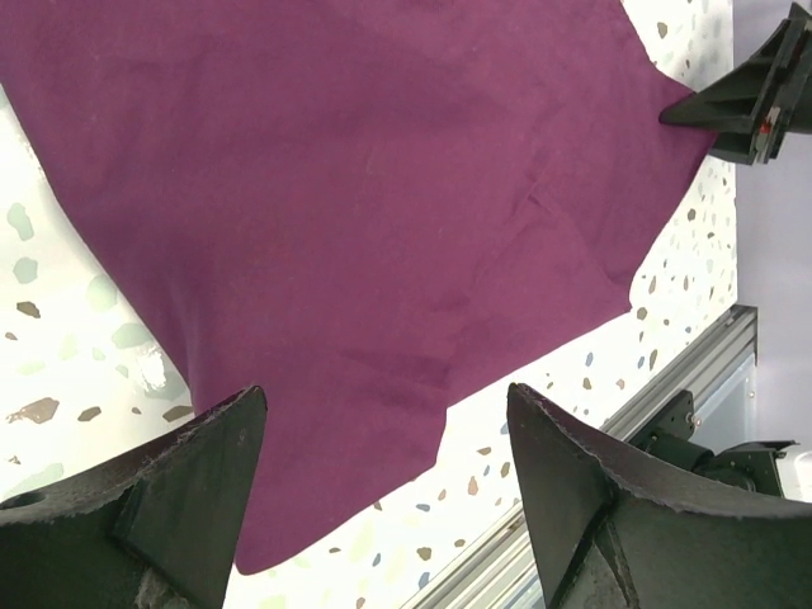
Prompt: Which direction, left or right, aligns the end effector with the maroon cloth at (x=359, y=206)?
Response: left

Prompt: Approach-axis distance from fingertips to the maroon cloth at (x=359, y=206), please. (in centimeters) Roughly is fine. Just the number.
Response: 15

